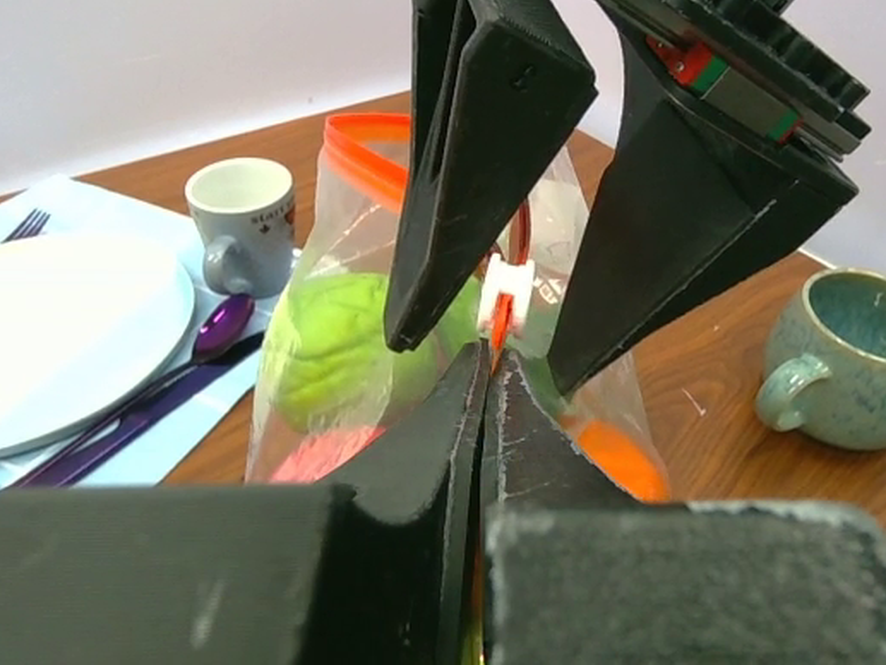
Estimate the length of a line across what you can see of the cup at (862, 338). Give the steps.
Actual span ≈ 11.8 cm
Edges: (835, 445), (880, 274)
Span in the image = √((880 - 835)² + (445 - 274)²) = 177 px
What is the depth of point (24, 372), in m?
0.414
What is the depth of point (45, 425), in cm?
38.3
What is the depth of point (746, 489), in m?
0.401
